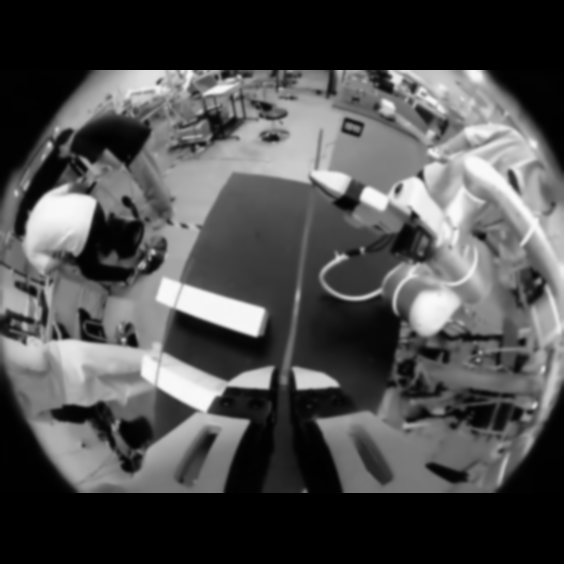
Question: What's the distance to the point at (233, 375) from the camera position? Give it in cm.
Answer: About 45.6 cm

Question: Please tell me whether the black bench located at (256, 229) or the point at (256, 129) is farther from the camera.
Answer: The point at (256, 129)

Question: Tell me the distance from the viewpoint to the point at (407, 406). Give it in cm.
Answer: About 83.9 cm

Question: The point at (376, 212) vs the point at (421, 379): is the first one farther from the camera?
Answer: No

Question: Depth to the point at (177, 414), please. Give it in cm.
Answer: About 41.1 cm

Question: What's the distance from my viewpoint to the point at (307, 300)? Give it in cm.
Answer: About 50.6 cm

